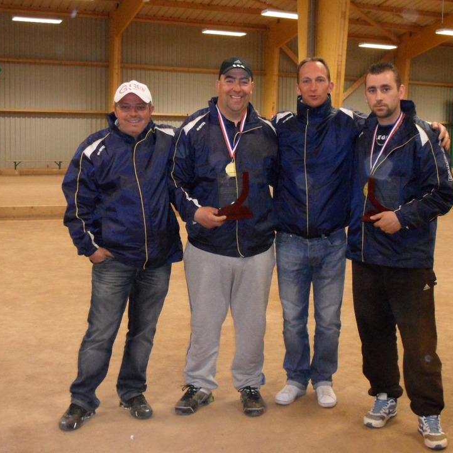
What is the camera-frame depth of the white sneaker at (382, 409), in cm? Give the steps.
Opposite edges: (391, 397), (372, 428)
Physical span parallel to the image plane ~ 17.7 cm
Span in the image = sqrt((391 - 372)**2 + (428 - 397)**2) = 36 px
Focal length ~ 700 px
Distance = focal length * physical span / span in the image = 700 * 17.7 / 36 = 344.2 cm
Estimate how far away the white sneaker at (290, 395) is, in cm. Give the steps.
Opposite edges: (276, 403), (299, 387)
Physical span parallel to the image plane ~ 15.3 cm
Span in the image = sqrt((299 - 276)**2 + (403 - 387)**2) = 28 px
Distance = focal length * physical span / span in the image = 700 * 15.3 / 28 = 382.5 cm
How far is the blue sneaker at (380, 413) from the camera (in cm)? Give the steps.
Opposite edges: (386, 394), (366, 426)
Physical span parallel to the image plane ~ 18.9 cm
Span in the image = sqrt((386 - 366)**2 + (426 - 394)**2) = 38 px
Distance = focal length * physical span / span in the image = 700 * 18.9 / 38 = 348.2 cm
